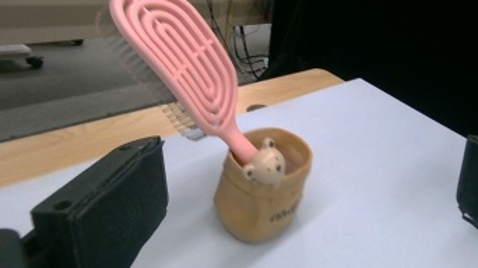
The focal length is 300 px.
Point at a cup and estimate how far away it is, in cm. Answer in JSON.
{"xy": [262, 190], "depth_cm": 23.8}
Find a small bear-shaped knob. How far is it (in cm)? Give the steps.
Pixel: (266, 164)
Opposite edges: (257, 180), (280, 150)
Size in the image = sqrt((280 - 257)^2 + (180 - 150)^2) = 38 px
Real size ≈ 2.8 cm
Depth = focal length * real size / size in the image = 300 * 2.8 / 38 = 22.1 cm
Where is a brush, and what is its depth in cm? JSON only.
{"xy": [180, 67], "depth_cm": 20.3}
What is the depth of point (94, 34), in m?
1.226
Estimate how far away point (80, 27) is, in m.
1.176
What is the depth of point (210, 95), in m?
0.226
